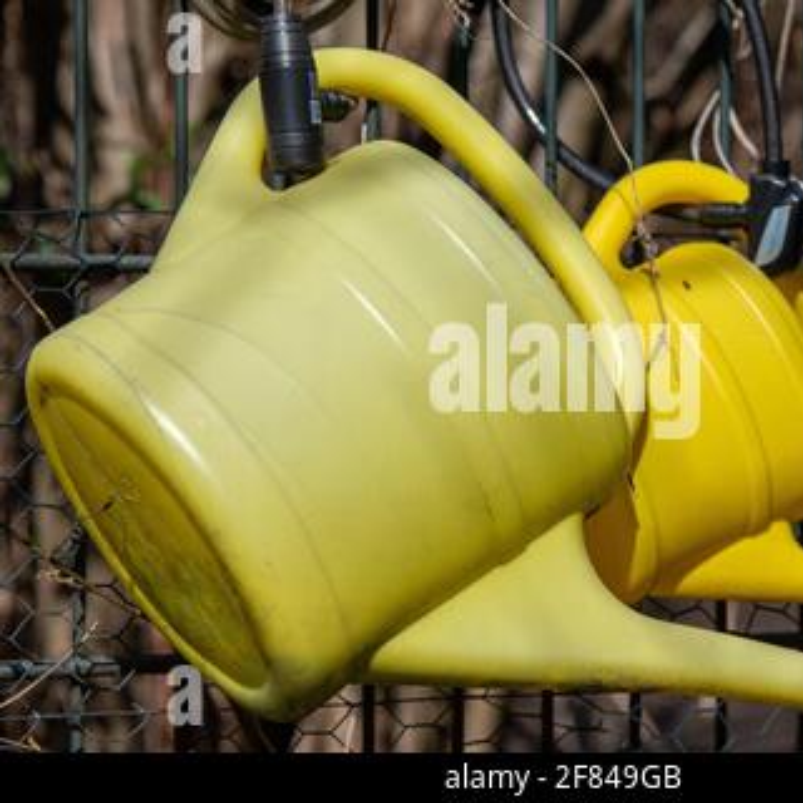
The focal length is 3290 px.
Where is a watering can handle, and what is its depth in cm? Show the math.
Location: (478, 164)
Edges: (247, 89), (638, 340)
Size in the image = sqrt((638 - 247)^2 + (340 - 89)^2) = 465 px
Actual size ≈ 25.1 cm
Distance = focal length * actual size / size in the image = 3290 * 25.1 / 465 = 177.6 cm
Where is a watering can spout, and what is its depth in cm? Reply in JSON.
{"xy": [600, 641], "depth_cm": 171.8}
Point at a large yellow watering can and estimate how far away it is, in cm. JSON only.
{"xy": [352, 442], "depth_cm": 162.9}
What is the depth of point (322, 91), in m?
1.818
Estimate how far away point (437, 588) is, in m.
1.679
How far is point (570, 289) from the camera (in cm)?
177.1
